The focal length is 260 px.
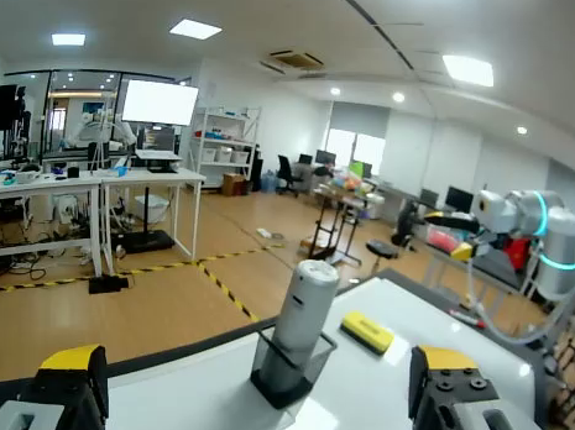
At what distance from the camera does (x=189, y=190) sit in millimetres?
4368

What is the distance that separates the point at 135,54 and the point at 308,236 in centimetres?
464.1

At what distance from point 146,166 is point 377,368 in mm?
2214

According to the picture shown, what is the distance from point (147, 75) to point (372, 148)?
489.0 centimetres

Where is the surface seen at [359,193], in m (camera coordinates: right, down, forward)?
(0.656, -0.203, 2.334)

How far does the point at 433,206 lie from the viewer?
395.5cm

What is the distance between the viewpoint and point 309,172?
5570mm

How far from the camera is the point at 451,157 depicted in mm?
3936

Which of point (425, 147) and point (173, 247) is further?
point (425, 147)

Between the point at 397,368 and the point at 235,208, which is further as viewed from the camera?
the point at 235,208

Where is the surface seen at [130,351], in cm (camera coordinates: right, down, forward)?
(-80.5, 70.1, 104.1)

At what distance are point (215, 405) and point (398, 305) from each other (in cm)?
51.9

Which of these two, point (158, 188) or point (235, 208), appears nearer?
point (235, 208)

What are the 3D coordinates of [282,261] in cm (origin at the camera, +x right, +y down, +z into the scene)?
(-4.6, 45.1, 252.4)

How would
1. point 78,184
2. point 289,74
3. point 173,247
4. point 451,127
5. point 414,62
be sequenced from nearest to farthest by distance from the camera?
point 78,184 < point 173,247 < point 414,62 < point 451,127 < point 289,74

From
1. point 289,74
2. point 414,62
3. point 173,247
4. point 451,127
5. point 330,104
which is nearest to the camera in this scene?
point 173,247

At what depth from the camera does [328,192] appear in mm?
2285

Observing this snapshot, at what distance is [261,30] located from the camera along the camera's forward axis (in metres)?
2.803

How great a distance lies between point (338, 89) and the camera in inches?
183.42

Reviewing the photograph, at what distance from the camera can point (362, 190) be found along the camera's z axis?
2.389 metres

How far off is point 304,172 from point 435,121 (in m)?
2.969

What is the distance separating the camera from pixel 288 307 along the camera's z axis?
0.263 meters

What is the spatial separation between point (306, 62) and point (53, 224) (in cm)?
429.7
